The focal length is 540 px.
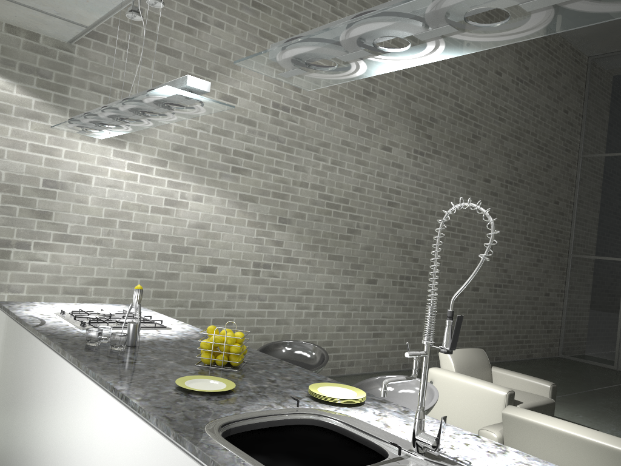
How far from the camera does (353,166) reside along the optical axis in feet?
21.9

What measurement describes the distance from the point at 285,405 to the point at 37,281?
3.35 meters

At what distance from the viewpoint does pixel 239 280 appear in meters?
5.68

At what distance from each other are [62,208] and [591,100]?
10.1m

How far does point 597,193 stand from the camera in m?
10.3

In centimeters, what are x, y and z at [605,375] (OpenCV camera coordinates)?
(499, 240, 909)

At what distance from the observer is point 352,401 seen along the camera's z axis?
6.32 feet

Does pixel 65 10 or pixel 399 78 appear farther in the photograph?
pixel 399 78

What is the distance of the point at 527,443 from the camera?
3.21 meters

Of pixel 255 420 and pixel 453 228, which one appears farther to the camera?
pixel 453 228

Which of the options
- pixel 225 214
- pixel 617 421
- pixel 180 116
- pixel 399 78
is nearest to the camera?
pixel 180 116

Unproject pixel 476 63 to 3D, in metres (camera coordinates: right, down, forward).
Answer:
(2.55, -2.60, 8.26)

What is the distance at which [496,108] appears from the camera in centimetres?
869

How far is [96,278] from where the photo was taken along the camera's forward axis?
471 centimetres

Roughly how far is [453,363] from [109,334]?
356 centimetres

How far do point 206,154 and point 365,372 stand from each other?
3.55 metres

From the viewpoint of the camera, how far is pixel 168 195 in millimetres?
5109

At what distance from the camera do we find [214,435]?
4.87 feet

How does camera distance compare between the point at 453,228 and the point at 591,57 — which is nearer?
the point at 453,228

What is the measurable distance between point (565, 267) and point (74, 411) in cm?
1036

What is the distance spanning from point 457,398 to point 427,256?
10.2ft

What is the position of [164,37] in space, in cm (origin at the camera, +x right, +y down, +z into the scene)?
(-136, -182, 500)

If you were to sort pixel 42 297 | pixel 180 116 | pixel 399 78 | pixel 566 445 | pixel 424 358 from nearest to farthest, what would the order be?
pixel 424 358 → pixel 180 116 → pixel 566 445 → pixel 42 297 → pixel 399 78
